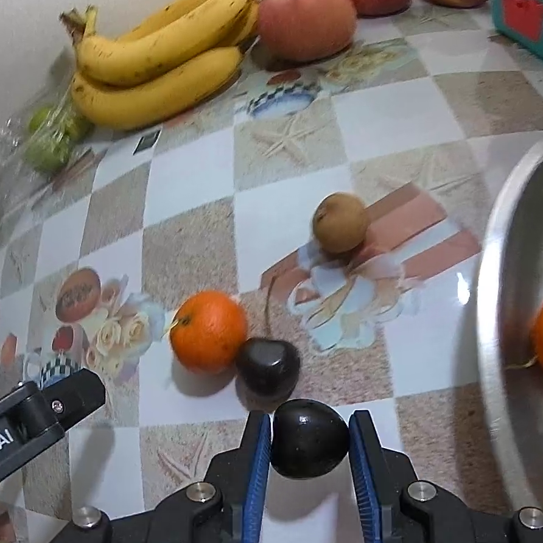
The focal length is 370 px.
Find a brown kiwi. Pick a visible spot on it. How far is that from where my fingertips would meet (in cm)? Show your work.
Where the fingertips would meet: pixel (308, 429), depth ≈ 12.9 cm
Brown kiwi: pixel (341, 223), depth ≈ 15.2 cm
Ahead = object depth - fingertip depth = 15.2 - 12.9 = 2.3 cm
Right of the fingertips ≈ 1.4 cm
Down from the fingertips ≈ -8.0 cm
Total distance = √(ahead² + right² + down²) = √(2.3² + 1.4² + (-8.0)²) = 8.4 cm
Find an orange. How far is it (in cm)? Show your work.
Location: (209, 332)
Edges: (191, 370), (225, 292)
Size in the image = √((225 - 191)² + (370 - 292)²) = 85 px
Real size ≈ 3.7 cm
Distance = focal length × real size / size in the image = 370 × 3.7 / 85 = 16.1 cm
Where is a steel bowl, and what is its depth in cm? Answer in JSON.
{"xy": [507, 248], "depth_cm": 12.0}
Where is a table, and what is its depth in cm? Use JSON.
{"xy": [209, 164], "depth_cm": 21.3}
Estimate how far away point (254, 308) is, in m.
0.177
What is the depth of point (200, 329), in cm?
15.0
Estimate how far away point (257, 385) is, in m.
0.150
